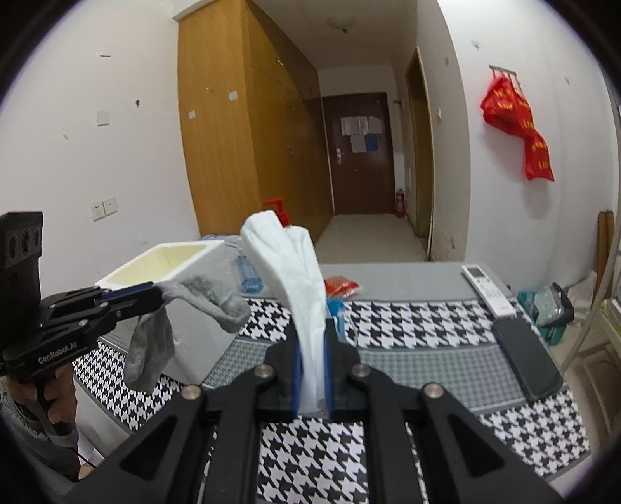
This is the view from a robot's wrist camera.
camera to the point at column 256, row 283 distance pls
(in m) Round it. 0.5 m.
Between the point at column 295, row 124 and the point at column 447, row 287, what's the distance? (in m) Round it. 2.2 m.
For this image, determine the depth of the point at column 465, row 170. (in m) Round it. 1.1 m.
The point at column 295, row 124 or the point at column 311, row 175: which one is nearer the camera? The point at column 295, row 124.
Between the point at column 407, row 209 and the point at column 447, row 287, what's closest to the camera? The point at column 447, row 287.
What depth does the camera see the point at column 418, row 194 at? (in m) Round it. 2.5 m.
